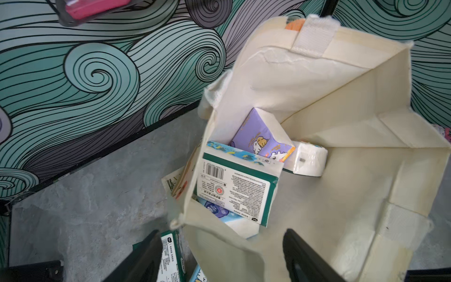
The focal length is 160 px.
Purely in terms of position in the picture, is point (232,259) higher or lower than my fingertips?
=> Lower.
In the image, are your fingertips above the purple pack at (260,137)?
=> No.
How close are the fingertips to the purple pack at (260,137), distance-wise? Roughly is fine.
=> About 14 cm.
